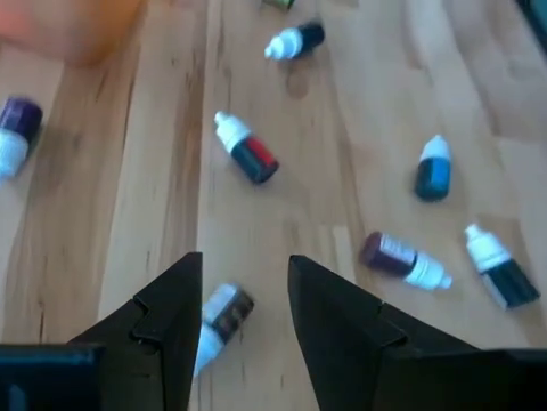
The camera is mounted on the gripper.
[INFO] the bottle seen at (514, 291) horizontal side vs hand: Right
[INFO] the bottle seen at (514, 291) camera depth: 8.0 inches
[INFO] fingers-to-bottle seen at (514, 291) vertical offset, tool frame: Down 2.2 inches
